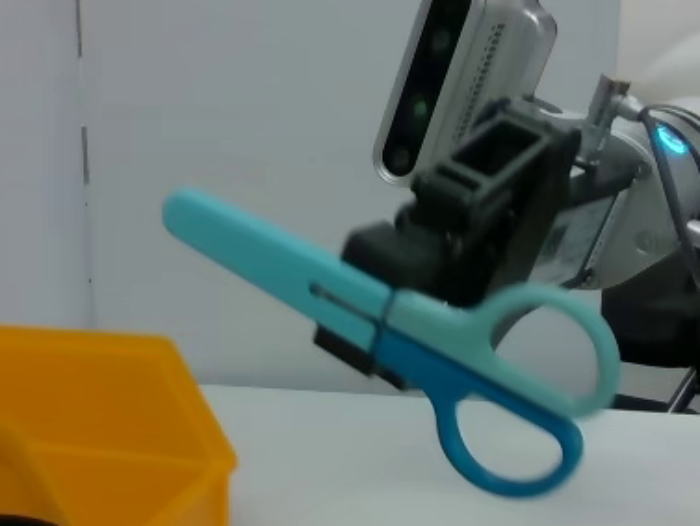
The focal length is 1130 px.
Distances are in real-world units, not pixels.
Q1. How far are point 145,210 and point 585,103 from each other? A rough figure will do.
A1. ~34 cm.

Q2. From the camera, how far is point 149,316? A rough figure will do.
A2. ~89 cm.

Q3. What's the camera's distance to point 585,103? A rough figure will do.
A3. ~83 cm.

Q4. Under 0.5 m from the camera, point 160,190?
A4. No.

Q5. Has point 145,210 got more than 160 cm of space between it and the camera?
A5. No.

